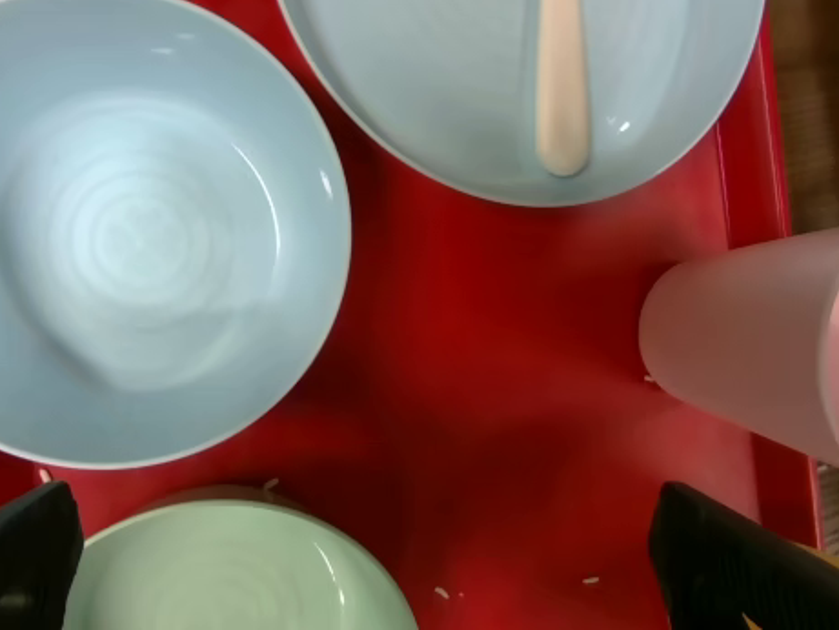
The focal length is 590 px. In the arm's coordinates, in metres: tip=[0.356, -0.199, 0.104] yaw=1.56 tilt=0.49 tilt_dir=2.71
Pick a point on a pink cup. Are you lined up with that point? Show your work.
Pink cup: at (796, 328)
Going straight down, the gripper lands at: (297, 399)
Gap right in the image ≈ 0.120 m
Gap up in the image ≈ 0.029 m
Image right, in the arm's axes = (cos(yaw), sin(yaw)) = (cos(1.56), sin(1.56)) = (0.011, 1.000)
Image up, in the arm's axes = (-sin(yaw), cos(yaw)) = (-1.000, 0.011)
Move = gap right · image right + gap up · image up = 0.120 · (0.011, 1.000) + 0.029 · (-1.000, 0.011) = (-0.028, 0.120) m
New position = tip + move = (0.356, -0.199) + (-0.028, 0.120) = (0.328, -0.079) m
Distance to move = √((-0.028)² + 0.120²) = 0.123 m
Lined up (within 0.02 m)? 0.123 ≥ 0.02, so no
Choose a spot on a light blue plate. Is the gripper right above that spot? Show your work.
Light blue plate: at (415, 44)
Going straight down, the gripper lands at: (297, 399)
Gap right in the image ≈ 0.039 m
Gap up in the image ≈ 0.123 m
Image right, in the arm's axes = (cos(yaw), sin(yaw)) = (cos(1.56), sin(1.56)) = (0.011, 1.000)
Image up, in the arm's axes = (-sin(yaw), cos(yaw)) = (-1.000, 0.011)
Move = gap right · image right + gap up · image up = 0.039 · (0.011, 1.000) + 0.123 · (-1.000, 0.011) = (-0.123, 0.040) m
New position = tip + move = (0.356, -0.199) + (-0.123, 0.040) = (0.233, -0.159) m
Distance to move = √((-0.123)² + 0.040²) = 0.129 m
Lined up (within 0.02 m)? 0.129 ≥ 0.02, so no
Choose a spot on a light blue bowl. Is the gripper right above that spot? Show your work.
Light blue bowl: at (91, 203)
Going straight down, the gripper lands at: (297, 399)
Gap right in the image ≈ -0.066 m
Gap up in the image ≈ 0.064 m
Image right, in the arm's axes = (cos(yaw), sin(yaw)) = (cos(1.56), sin(1.56)) = (0.011, 1.000)
Image up, in the arm's axes = (-sin(yaw), cos(yaw)) = (-1.000, 0.011)
Move = gap right · image right + gap up · image up = -0.066 · (0.011, 1.000) + 0.064 · (-1.000, 0.011) = (-0.065, -0.065) m
New position = tip + move = (0.356, -0.199) + (-0.065, -0.065) = (0.291, -0.264) m
Distance to move = √((-0.065)² + (-0.065)²) = 0.092 m
Lined up (within 0.02 m)? 0.092 ≥ 0.02, so no
